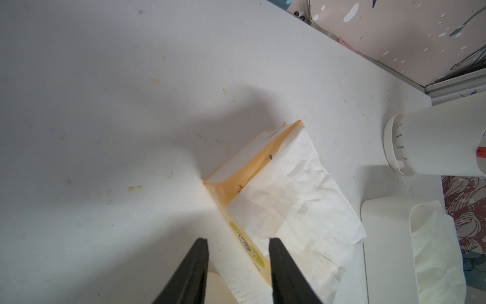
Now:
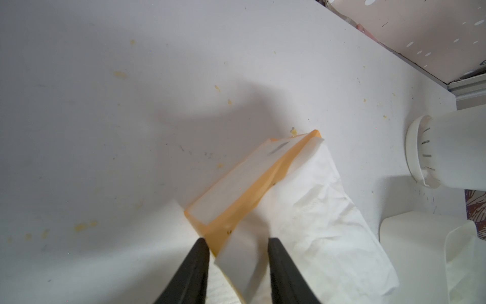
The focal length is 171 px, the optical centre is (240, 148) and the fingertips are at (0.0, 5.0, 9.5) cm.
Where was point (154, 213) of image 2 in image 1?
[181, 183]
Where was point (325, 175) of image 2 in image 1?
[307, 153]
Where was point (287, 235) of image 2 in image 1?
[284, 198]
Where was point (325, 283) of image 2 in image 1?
[311, 233]
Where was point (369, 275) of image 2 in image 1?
[343, 229]
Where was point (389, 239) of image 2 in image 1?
[369, 217]
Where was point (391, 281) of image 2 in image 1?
[360, 233]
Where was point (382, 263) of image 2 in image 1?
[353, 220]
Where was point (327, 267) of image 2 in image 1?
[313, 222]
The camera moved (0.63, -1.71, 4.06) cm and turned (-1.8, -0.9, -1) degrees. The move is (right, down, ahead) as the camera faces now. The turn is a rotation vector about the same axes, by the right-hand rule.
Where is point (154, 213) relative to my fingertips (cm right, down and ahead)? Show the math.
Match in image 1: (181, 183)
Lens distortion: small
Without the rotation = (181, 183) rotated by (1.8, 0.9, 1) degrees = (184, 176)
Shift in y = 176 - 213 = -37 px
Pixels from centre = 176 - 148 = 28 px
Depth = (focal length * move down - pixels from centre * move ahead) / shift = (171 * (-1.71) - 28 * 4.06) / (-37) = (-292.41 - 113.68) / (-37) = -406.09 / (-37) = 11.0 cm
Right of the camera ~ -5.5 cm
Down from the camera ~ 3.9 cm
From the fingertips = (right, down, depth) - fingertips = (-5.5, 3.9, 11.0) - (0.0, 5.0, 9.5) = (-5.5, -1.1, 1.5) cm
Between the fingers? no
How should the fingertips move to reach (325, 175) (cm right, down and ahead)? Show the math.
Match in image 1: (307, 153)
Lens distortion: small
Without the rotation = (307, 153) rotated by (1.8, 0.9, 1) degrees = (310, 149)
Shift in y = 149 - 175 = -26 px
Pixels from centre = 149 - 148 = 1 px
Depth = (focal length * move down - pixels from centre * move ahead) / shift = (171 * (-1.71) - 1 * 4.06) / (-26) = (-292.41 - 4.06) / (-26) = -296.47 / (-26) = 11.4 cm
Right of the camera = (x - centre x) * depth / focal length = (325 - 240) * 11.4 / 171 = 5.7 cm
Down from the camera = (y - centre y) * depth / focal length = (175 - 148) * 11.4 / 171 = 1.8 cm
From the fingertips = (right, down, depth) - fingertips = (5.7, 1.8, 11.4) - (0.0, 5.0, 9.5) = (5.7, -3.2, 1.9) cm
Between the fingers? no
